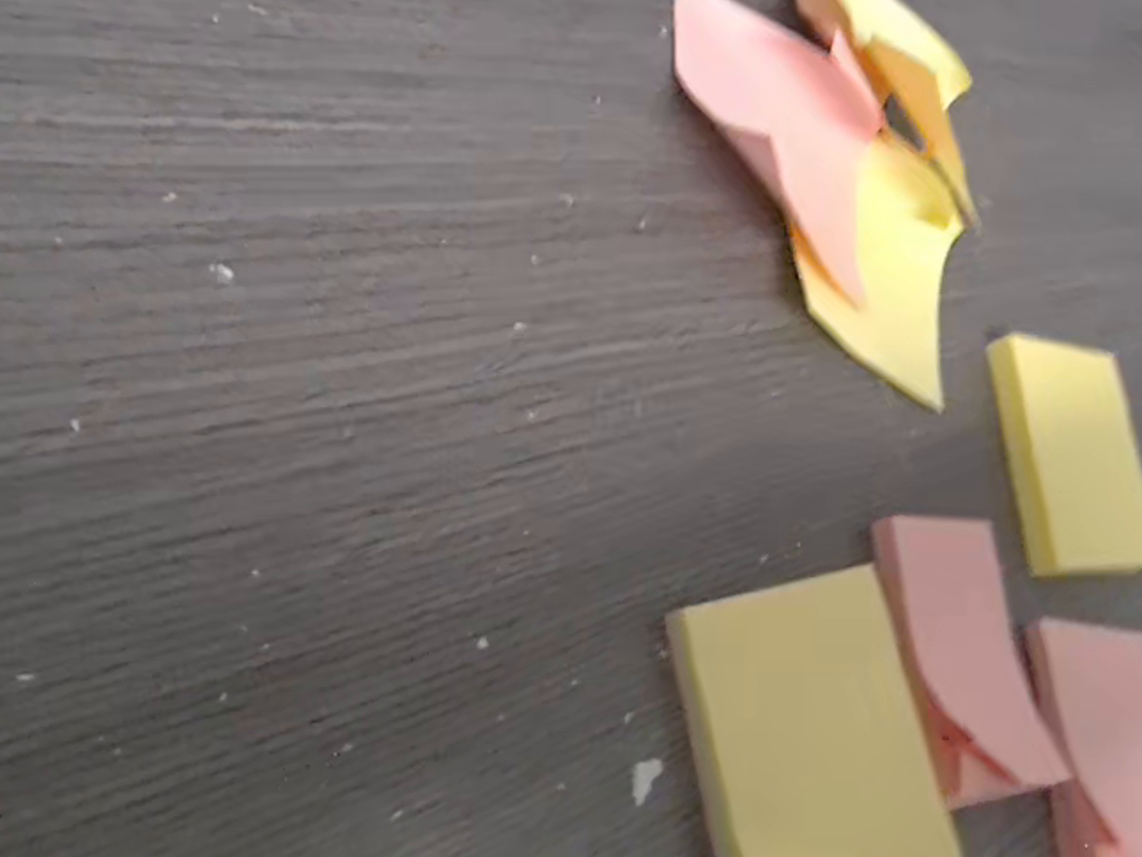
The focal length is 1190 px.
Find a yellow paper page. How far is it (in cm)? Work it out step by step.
Pixel: (1066, 406)
Edges: (1052, 341), (1100, 572)
Span in the image = √((1100 - 1052)² + (572 - 341)²) = 236 px
Real span ≈ 7.7 cm
Depth = focal length × real span / span in the image = 1190 × 7.7 / 236 = 38.8 cm
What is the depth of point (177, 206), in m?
0.215
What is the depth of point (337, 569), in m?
0.220
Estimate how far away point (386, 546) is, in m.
0.228
